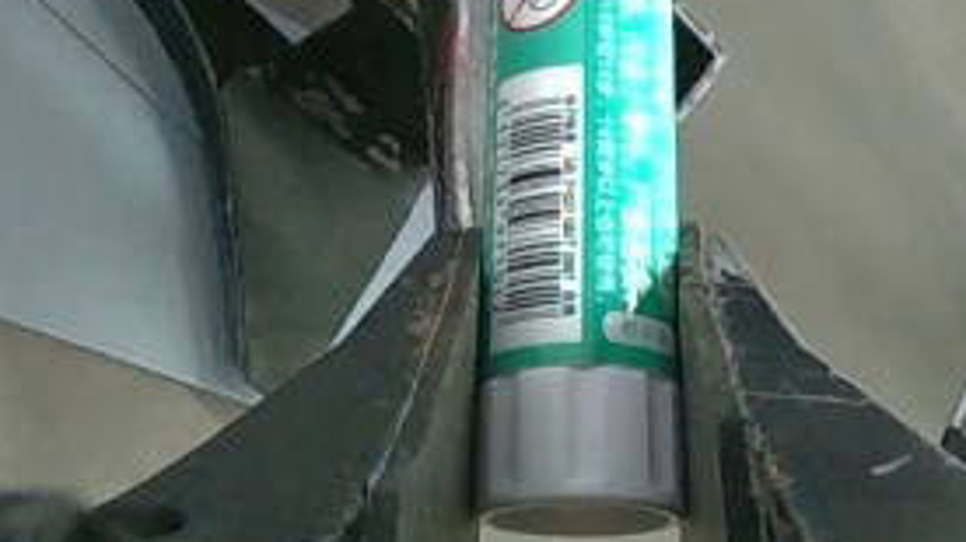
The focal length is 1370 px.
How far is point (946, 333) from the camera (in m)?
0.56
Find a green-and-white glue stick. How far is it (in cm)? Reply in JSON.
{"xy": [579, 445], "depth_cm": 11.6}
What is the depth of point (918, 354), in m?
0.54
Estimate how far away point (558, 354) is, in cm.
12.0
